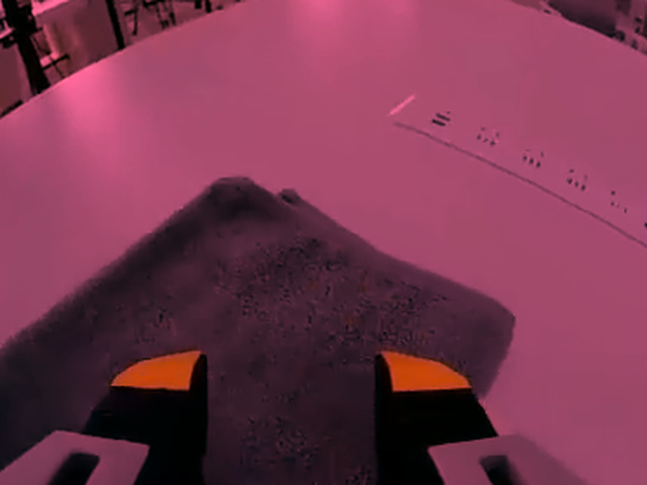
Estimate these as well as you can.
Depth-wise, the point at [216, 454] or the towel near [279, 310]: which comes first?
The point at [216, 454].
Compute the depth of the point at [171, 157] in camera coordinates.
Around 26.8 cm.
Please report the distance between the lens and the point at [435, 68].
Around 35.5 cm.
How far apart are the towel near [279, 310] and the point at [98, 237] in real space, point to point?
Around 14.4 cm.
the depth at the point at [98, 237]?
Around 21.5 cm.
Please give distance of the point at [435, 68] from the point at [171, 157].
Around 28.7 cm.
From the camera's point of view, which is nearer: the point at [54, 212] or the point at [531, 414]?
The point at [531, 414].
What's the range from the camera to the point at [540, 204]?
Around 22.4 cm.
